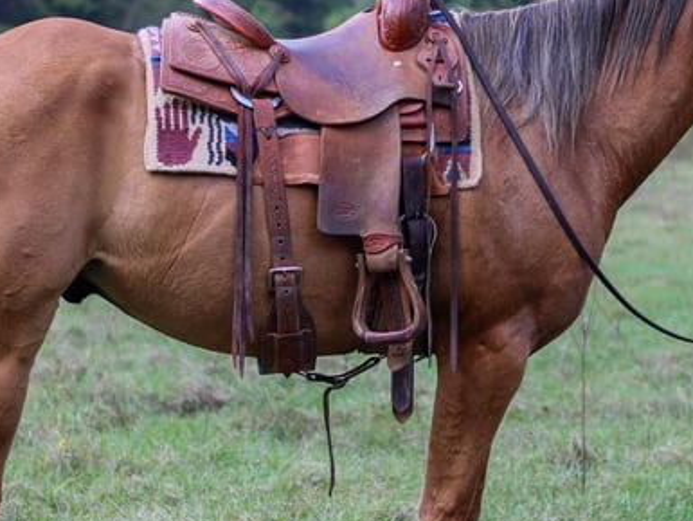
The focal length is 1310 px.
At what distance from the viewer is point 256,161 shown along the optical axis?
3820 millimetres

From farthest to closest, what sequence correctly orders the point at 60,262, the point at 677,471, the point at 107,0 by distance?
the point at 107,0
the point at 677,471
the point at 60,262

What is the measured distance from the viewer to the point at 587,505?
17.8 feet

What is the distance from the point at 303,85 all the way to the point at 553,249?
91 cm

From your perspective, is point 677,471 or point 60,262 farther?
point 677,471

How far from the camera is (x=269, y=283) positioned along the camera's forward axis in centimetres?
384

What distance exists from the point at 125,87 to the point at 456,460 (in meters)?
1.51

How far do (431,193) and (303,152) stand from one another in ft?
1.35

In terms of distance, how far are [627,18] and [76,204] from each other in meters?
1.85

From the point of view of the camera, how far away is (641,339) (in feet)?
29.5

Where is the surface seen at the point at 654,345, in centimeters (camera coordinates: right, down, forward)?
(208, 57, 879)

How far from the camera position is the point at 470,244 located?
155 inches

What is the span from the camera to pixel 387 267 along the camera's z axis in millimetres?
3783

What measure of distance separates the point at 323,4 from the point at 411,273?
1608 inches

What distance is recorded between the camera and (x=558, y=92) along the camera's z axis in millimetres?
4097

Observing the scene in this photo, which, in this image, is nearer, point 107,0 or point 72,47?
point 72,47

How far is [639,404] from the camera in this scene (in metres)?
7.12

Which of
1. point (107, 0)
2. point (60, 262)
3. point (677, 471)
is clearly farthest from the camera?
point (107, 0)

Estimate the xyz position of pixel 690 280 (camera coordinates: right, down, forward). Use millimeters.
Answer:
(2997, 173, 11319)

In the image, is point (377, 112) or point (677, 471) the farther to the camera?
point (677, 471)

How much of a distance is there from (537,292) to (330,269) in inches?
25.5

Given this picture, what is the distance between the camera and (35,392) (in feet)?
23.5

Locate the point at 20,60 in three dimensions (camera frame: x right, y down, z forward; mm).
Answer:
(-939, -577, 3804)
